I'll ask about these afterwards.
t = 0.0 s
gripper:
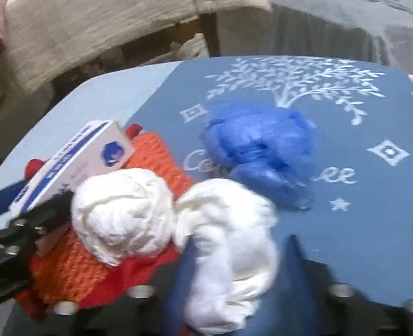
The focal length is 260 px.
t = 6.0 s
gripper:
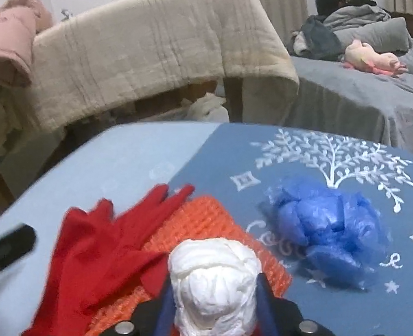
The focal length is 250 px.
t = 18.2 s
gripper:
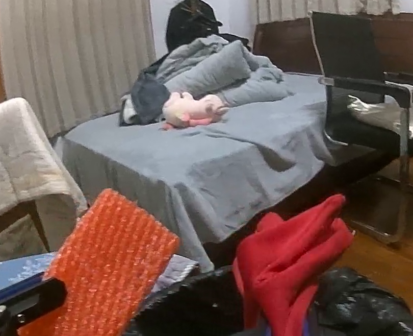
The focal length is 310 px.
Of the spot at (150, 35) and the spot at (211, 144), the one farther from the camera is the spot at (150, 35).
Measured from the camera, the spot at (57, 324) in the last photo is 16.0 cm away.
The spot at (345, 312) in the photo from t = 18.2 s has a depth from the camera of 25.2 cm.
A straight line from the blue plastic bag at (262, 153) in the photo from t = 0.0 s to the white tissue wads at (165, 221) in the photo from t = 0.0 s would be 7.2 cm long.
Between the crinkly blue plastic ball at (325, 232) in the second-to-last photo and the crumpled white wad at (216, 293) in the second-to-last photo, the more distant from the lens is the crinkly blue plastic ball.
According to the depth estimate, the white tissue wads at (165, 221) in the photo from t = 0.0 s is 12.5 cm from the camera.
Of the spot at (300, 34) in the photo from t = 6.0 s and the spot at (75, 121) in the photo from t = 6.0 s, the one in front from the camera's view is the spot at (75, 121) in the photo from t = 6.0 s.
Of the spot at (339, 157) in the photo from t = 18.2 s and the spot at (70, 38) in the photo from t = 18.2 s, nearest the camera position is the spot at (339, 157) in the photo from t = 18.2 s.
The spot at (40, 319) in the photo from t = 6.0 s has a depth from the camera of 13.5 cm.
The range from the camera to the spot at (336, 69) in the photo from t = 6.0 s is 96.3 cm.
